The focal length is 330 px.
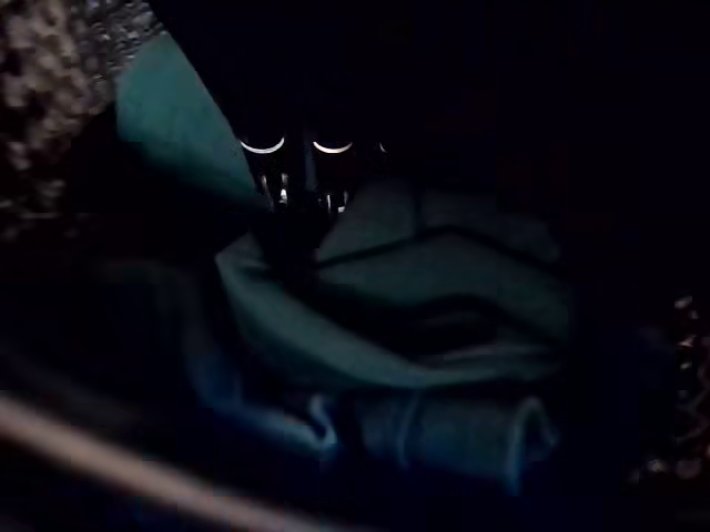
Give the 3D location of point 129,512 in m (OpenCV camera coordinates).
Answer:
(-0.029, 0.029, 0.041)

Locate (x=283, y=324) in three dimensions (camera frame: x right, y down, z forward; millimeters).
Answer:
(-17, 10, 70)

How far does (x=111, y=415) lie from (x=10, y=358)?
1.8cm

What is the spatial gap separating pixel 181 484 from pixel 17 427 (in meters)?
0.02

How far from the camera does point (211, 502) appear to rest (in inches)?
1.70

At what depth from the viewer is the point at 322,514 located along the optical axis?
48mm

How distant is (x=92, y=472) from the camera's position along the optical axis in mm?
42

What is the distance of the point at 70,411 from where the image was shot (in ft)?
0.15

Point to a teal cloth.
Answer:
[422,298]

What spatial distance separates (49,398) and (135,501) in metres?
0.02

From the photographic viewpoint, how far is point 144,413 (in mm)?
49

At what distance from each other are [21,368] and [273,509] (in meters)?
0.04

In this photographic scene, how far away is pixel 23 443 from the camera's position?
41mm

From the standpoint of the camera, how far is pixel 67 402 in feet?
0.15

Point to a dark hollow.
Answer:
(488, 100)

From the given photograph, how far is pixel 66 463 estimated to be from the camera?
41 mm
